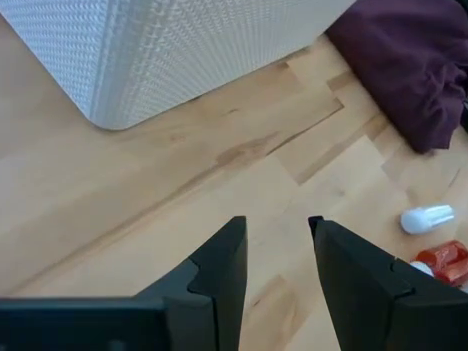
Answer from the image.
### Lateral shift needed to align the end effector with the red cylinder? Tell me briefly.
19.7 cm right to line up with the red cylinder.

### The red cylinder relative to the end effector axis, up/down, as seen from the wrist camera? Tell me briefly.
Estimate: 15.0 cm down.

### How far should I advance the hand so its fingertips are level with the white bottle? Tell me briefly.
Roughly 24.0 cm.

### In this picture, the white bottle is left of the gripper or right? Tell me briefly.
Right.

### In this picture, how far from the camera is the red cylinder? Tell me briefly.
That's 34.7 cm.

